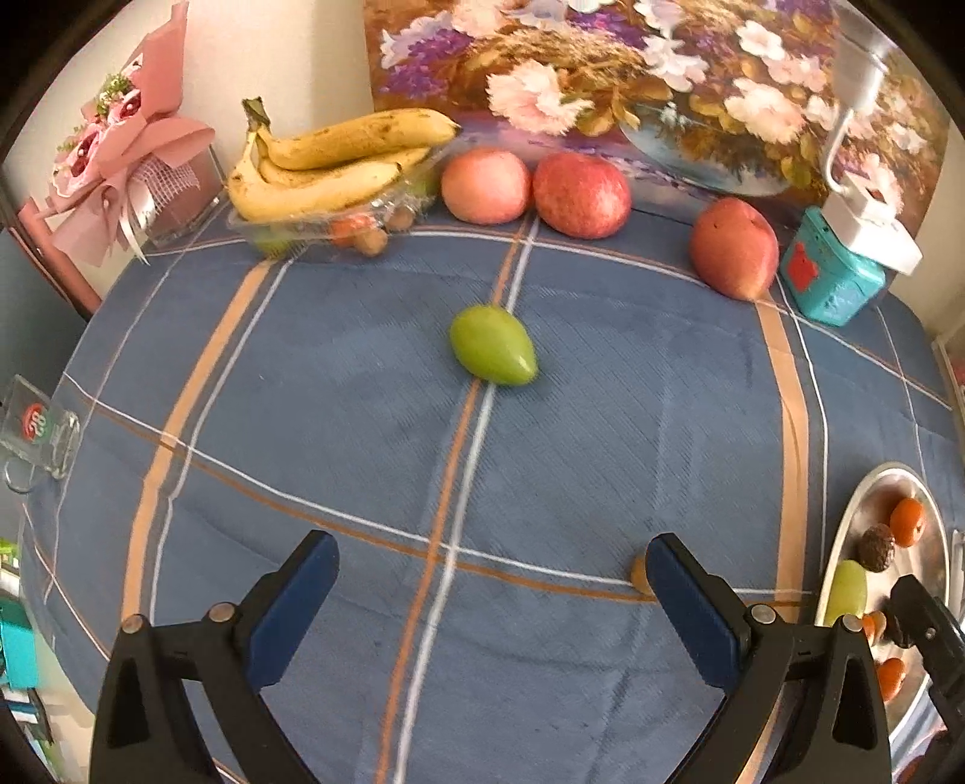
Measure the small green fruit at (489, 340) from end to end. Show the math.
Real size: about 5.0 cm
Edges: (472, 306), (512, 386)
Apparent size = sqrt((512 - 472)^2 + (386 - 306)^2) = 89 px
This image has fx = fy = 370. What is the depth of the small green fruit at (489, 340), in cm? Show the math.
Distance from the camera = focal length * real size / apparent size = 370 * 5.0 / 89 = 20.8 cm
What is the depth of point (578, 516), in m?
0.181
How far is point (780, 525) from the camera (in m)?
0.168
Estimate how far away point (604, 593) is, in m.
0.165
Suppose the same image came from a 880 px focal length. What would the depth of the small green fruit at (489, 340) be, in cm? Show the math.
Distance from the camera = focal length * real size / apparent size = 880 * 5.0 / 89 = 49.4 cm
